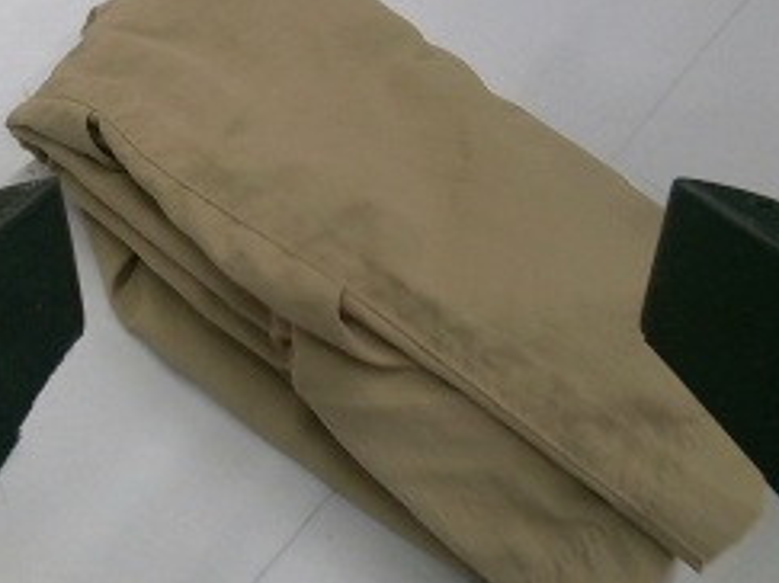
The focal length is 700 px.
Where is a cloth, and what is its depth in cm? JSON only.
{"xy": [386, 264], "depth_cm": 18.3}
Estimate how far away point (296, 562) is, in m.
0.197
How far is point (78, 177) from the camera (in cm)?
21.8
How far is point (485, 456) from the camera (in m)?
0.175
